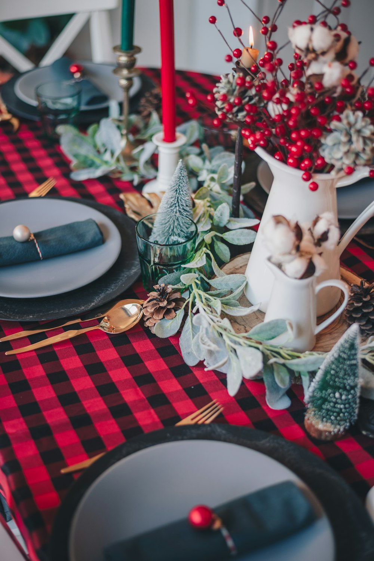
The gold spoon at pixel [106, 325] — real length (centimetres)? Use a full sentence. The physical length of the gold spoon at pixel [106, 325] comes to roughly 19.4cm.
I'm wondering whether the white ceramic pitcher at pixel [300, 306] is less wide than 22cm. yes
For real, which is bigger: the gray ceramic plate at pixel [91, 72] or the brass candlestick holder at pixel [125, 85]? Use a full sentence. Of the two objects, the gray ceramic plate at pixel [91, 72] and the brass candlestick holder at pixel [125, 85], the larger is the gray ceramic plate.
longest dimension the gold fork at pixel [191, 420]
Use centimetres. Use a full sentence. The longest visible dimension of the gold fork at pixel [191, 420] is 21.2cm.
